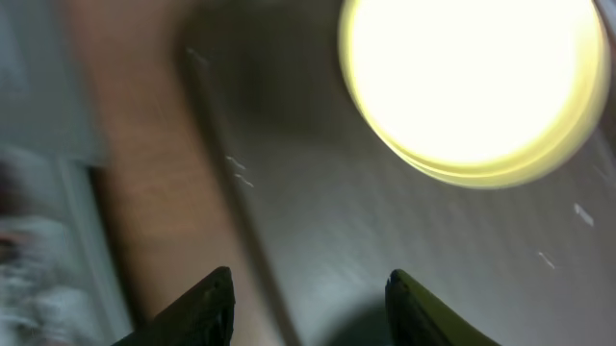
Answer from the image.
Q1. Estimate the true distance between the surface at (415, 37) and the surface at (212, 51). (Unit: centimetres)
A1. ~15 centimetres

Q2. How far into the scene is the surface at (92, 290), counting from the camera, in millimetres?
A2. ~182 millimetres

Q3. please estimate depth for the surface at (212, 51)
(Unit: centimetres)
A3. ~23 centimetres

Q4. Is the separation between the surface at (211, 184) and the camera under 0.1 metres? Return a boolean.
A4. False

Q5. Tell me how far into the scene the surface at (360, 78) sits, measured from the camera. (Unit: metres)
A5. ~0.23 metres

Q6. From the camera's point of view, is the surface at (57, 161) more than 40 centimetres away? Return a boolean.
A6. False

